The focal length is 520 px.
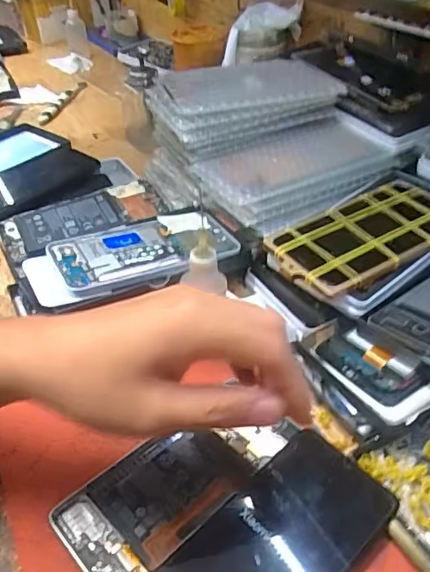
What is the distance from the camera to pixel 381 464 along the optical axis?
0.337 metres

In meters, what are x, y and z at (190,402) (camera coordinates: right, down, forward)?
(-0.012, 0.055, 0.243)

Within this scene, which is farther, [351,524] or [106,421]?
[351,524]

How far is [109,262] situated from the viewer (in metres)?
0.433

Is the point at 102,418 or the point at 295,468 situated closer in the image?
the point at 102,418

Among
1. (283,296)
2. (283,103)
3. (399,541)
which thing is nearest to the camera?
(399,541)

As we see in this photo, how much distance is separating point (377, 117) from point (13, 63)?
30.31 inches

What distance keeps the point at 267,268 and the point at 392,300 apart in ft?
0.341

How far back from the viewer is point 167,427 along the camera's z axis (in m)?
0.243

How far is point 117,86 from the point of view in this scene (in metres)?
0.862

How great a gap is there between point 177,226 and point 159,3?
65.0cm

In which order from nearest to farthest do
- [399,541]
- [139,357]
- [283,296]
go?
[139,357] → [399,541] → [283,296]

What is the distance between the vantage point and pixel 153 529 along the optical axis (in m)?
0.296

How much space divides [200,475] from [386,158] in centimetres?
33.9

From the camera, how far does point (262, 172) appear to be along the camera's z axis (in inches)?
18.35

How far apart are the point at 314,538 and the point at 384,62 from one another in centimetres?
44.8

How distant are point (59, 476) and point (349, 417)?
0.653ft

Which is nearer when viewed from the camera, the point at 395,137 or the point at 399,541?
the point at 399,541

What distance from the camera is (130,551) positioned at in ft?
0.945

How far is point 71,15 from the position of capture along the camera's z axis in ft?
3.109

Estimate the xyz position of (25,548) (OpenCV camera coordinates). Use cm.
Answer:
(-11.1, 15.4, 29.8)

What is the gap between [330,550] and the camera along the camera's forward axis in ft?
0.937

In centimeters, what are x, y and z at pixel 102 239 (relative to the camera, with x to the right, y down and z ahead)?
(-10.2, -4.1, 46.6)
